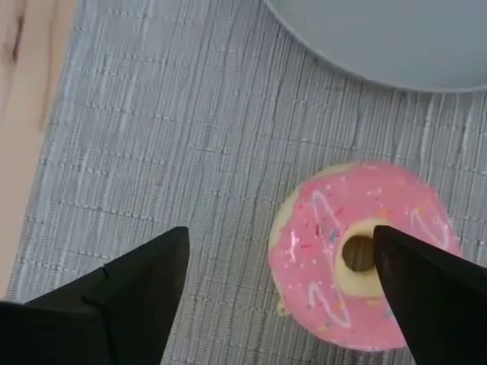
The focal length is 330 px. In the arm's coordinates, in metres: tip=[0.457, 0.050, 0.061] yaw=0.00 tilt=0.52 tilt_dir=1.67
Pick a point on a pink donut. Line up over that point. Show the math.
Pink donut: at (333, 266)
Spot straight below the gripper: (282, 243)
Error right in the image ≈ 0.020 m
Error up in the image ≈ -0.009 m
Image right, in the arm's axes = (cos(yaw), sin(yaw)) = (cos(0.00), sin(0.00)) = (1.000, 0.000)
Image up, in the arm's axes = (-sin(yaw), cos(yaw)) = (0.000, 1.000)
Move = error right × image right + error up × image up = 0.020 × (1.000, 0.000) + (-0.009) × (0.000, 1.000) = (0.020, -0.009) m
Target = tip + move = (0.457, 0.050) + (0.020, -0.009) = (0.477, 0.041) m
Distance to move = √(0.020² + (-0.009)²) = 0.022 m
Lined up already (within 0.02 m)? 0.022 ≥ 0.02, so no
